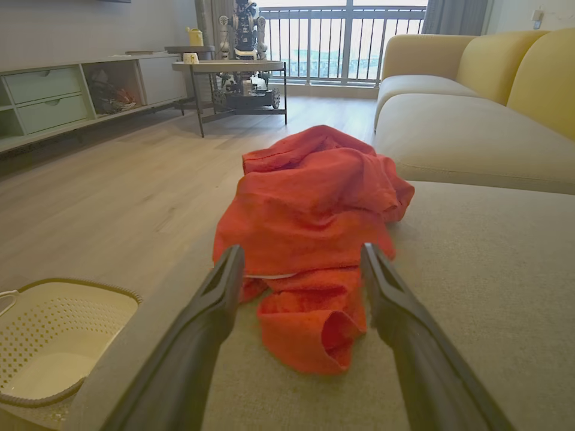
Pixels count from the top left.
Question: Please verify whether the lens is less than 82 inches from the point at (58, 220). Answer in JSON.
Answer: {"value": true}

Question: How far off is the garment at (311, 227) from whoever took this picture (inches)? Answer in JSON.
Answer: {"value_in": 9.4}

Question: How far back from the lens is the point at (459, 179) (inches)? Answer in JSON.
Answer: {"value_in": 24.7}

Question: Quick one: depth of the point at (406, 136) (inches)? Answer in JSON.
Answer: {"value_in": 32.0}

